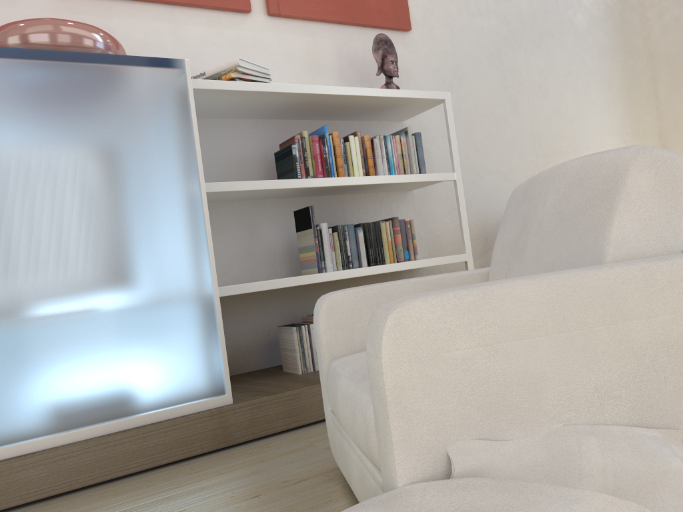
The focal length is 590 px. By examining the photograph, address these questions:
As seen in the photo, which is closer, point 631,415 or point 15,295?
point 631,415

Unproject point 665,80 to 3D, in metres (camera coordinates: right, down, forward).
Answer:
(2.81, -1.52, 5.11)

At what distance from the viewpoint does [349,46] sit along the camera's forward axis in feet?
11.8

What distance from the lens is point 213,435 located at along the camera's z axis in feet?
7.47

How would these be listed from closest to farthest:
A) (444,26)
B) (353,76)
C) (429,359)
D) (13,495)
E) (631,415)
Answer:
(429,359) → (631,415) → (13,495) → (353,76) → (444,26)

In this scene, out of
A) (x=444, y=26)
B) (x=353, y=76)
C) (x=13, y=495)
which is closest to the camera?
(x=13, y=495)

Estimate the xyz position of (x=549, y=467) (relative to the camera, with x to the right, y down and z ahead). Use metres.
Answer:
(0.38, 0.39, 1.08)

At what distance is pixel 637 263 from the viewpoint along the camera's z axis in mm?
1196

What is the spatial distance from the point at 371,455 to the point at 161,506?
88 centimetres

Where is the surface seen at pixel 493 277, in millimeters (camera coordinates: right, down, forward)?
(483, 69, 1881)

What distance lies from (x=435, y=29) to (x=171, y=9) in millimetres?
1790

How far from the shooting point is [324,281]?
9.40 ft

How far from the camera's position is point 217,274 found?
10.1 feet

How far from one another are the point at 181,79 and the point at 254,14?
115cm

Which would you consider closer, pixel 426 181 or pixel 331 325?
pixel 331 325

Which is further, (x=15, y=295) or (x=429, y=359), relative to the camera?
(x=15, y=295)

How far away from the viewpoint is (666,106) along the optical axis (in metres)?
5.13

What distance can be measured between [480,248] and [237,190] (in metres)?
1.96

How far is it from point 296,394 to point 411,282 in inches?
33.5

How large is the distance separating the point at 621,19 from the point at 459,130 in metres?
2.24

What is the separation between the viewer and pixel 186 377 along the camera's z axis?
2.27m

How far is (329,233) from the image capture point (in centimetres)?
299

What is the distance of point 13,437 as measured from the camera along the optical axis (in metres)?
1.97
